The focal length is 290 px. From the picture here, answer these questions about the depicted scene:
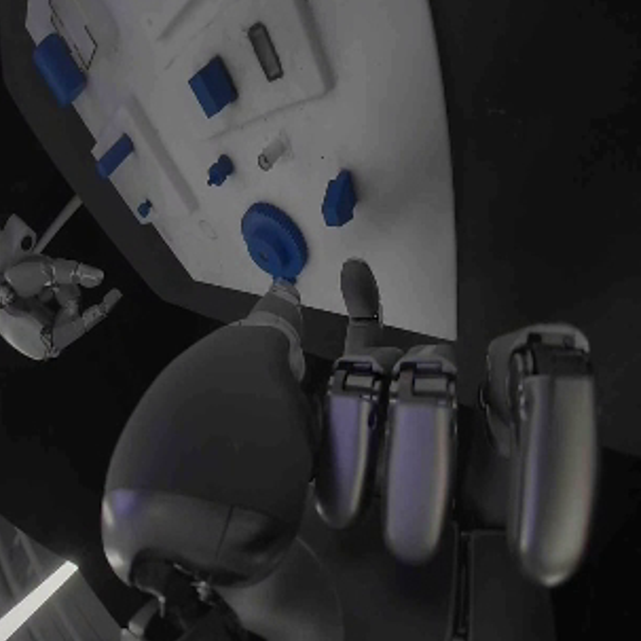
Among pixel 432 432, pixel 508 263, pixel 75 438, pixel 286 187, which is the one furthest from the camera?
pixel 75 438

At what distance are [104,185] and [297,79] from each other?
42.5 centimetres

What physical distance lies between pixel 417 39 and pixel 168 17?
0.470 ft

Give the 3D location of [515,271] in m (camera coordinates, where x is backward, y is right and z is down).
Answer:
(-0.156, 0.122, -0.024)

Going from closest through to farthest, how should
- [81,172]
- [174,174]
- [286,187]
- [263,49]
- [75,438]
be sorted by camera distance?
[263,49]
[286,187]
[174,174]
[81,172]
[75,438]

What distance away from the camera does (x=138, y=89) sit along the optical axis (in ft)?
0.60

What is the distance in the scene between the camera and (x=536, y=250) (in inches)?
5.43

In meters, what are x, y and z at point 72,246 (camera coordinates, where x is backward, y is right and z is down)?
(-0.981, -1.109, -0.270)

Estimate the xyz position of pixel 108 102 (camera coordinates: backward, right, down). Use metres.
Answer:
(-0.207, -0.209, -0.176)

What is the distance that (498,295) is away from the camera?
0.572ft

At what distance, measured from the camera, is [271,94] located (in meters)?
0.14

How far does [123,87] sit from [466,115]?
0.886 feet

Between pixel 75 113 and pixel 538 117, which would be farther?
pixel 75 113

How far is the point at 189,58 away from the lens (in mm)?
137

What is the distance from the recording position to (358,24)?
102mm

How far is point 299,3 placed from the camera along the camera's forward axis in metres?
0.10

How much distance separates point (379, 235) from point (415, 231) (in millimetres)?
26

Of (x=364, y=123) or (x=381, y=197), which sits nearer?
(x=364, y=123)

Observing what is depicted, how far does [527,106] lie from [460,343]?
0.534ft

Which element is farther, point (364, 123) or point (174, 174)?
point (174, 174)

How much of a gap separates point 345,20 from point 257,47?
0.154 feet

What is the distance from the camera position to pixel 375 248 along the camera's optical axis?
0.20 metres

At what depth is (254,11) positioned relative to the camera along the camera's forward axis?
4.15 inches
